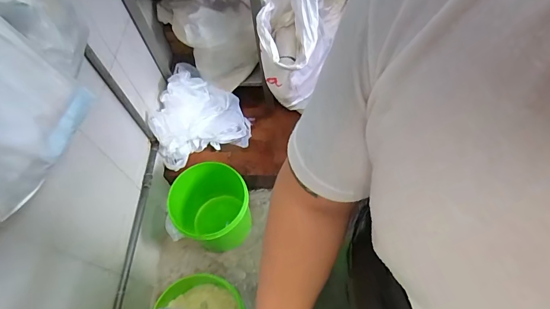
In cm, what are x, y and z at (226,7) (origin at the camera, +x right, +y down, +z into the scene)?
(-17.9, -53.6, 125.9)

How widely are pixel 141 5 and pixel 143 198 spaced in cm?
67.7

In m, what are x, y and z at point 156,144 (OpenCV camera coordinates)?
(-0.463, -0.038, 1.343)

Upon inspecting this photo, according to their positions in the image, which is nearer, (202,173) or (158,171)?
(202,173)

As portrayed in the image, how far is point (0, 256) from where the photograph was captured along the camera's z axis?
2.248 ft

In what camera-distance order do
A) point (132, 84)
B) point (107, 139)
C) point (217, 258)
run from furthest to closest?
point (217, 258) > point (132, 84) > point (107, 139)

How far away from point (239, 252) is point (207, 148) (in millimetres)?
463

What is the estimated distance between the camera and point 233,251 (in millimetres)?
1442

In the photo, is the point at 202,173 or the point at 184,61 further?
the point at 184,61

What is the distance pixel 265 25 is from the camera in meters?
1.09

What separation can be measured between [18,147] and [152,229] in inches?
32.82

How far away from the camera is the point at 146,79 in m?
1.33

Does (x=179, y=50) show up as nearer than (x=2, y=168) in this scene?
No

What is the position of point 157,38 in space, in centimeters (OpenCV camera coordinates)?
(-47.5, -47.3, 139.8)

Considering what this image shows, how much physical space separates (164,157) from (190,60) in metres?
0.42

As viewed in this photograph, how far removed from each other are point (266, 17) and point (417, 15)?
3.172 feet

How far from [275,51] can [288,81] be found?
11.4 centimetres

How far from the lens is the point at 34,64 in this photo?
61.2cm

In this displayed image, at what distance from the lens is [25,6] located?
0.57 metres

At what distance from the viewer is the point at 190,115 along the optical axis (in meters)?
1.42

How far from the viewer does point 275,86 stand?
50.02 inches

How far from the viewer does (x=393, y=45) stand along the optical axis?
201 mm

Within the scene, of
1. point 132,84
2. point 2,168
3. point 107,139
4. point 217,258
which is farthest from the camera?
point 217,258
